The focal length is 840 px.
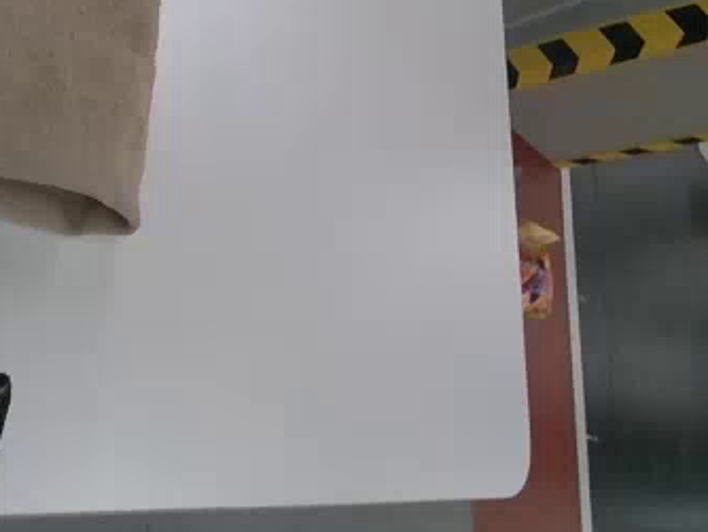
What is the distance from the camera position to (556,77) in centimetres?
249.3

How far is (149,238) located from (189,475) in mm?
95

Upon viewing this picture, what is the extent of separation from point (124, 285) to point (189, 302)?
3.6cm

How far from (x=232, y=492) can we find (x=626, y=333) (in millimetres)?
3615

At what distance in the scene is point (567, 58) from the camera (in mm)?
2454

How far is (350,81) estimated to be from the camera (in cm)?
47.4

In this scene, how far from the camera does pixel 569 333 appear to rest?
10.237 ft

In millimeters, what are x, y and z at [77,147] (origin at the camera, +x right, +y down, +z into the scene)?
(-99, -43, 294)

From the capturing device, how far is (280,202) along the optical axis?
1.332ft

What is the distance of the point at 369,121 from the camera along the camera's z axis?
1.598 feet

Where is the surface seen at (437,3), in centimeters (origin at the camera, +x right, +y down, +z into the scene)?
(6.0, -19.0, 58.8)

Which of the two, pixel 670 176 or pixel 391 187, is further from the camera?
pixel 670 176

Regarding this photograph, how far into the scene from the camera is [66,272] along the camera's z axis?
29.7 cm

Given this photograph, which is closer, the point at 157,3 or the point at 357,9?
the point at 157,3

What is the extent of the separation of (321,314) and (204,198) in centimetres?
9.5

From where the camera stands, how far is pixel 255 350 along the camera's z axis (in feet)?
1.238

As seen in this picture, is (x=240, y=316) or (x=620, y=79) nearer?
(x=240, y=316)

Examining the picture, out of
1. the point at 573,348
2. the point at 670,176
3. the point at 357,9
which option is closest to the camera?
the point at 357,9

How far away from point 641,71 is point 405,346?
2232 millimetres

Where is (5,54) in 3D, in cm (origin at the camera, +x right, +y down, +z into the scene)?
(-11.9, -7.2, 27.5)

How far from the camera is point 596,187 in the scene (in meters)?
3.695

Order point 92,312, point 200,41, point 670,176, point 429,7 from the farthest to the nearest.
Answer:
1. point 670,176
2. point 429,7
3. point 200,41
4. point 92,312

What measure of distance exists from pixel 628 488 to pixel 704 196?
3.009 meters
